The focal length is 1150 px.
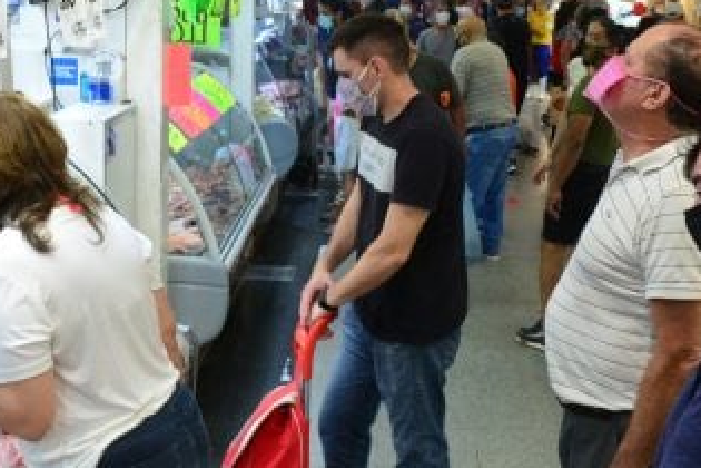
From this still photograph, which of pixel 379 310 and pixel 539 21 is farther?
pixel 539 21

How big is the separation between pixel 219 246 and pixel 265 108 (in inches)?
142

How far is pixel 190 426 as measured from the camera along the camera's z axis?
9.35 feet

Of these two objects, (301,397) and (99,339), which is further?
(301,397)

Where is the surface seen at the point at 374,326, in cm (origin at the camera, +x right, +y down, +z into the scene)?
(8, 28, 356)

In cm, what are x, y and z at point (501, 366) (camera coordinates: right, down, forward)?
(80, 70, 603)

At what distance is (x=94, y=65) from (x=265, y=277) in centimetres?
322

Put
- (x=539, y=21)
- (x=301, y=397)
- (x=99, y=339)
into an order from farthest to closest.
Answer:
(x=539, y=21), (x=301, y=397), (x=99, y=339)

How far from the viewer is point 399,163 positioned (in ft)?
11.2

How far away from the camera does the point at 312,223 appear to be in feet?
31.5

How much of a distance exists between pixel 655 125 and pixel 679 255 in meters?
0.40

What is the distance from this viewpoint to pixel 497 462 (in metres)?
4.89

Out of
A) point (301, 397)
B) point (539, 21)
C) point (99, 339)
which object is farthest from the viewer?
point (539, 21)

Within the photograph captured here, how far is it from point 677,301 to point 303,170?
8.65m

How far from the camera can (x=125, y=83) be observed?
495cm

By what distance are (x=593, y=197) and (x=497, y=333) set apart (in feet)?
4.11

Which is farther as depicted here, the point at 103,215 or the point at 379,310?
the point at 379,310

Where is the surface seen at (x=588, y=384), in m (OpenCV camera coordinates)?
(0.57, 0.36, 2.72)

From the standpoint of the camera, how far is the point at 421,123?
11.2 ft

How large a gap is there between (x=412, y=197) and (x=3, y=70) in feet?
4.45

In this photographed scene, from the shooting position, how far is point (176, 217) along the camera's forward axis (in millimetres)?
5991

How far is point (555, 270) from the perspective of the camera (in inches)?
231

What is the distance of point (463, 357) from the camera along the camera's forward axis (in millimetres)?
6153
